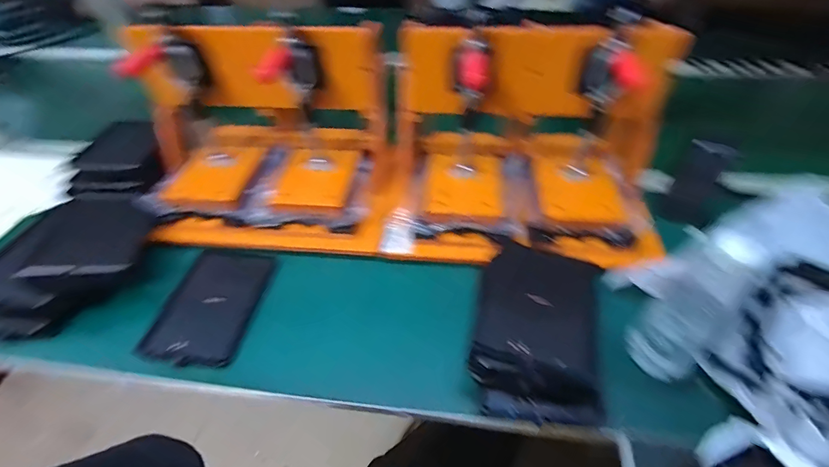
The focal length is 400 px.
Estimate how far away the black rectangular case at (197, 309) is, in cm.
52.1
